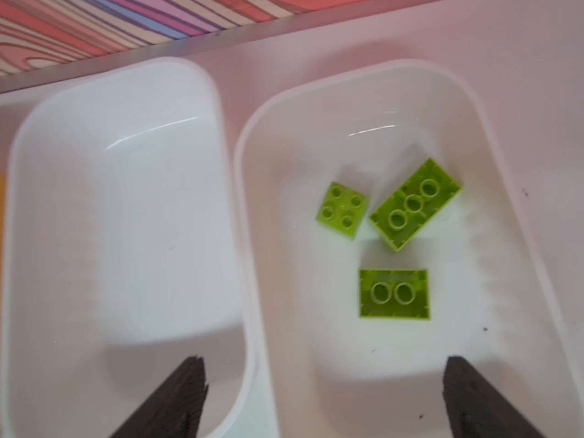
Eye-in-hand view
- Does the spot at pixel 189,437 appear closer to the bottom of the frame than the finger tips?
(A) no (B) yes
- B
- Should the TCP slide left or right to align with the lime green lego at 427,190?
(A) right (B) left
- A
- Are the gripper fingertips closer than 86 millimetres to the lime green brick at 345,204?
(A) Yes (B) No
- B
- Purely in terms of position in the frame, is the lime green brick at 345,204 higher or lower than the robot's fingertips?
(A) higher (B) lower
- A
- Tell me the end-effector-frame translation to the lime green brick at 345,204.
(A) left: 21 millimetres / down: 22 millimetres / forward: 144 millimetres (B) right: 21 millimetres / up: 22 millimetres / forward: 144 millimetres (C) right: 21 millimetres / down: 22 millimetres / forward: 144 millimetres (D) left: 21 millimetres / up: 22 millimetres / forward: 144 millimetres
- C
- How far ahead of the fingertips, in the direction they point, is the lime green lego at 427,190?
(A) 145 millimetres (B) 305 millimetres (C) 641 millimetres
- A
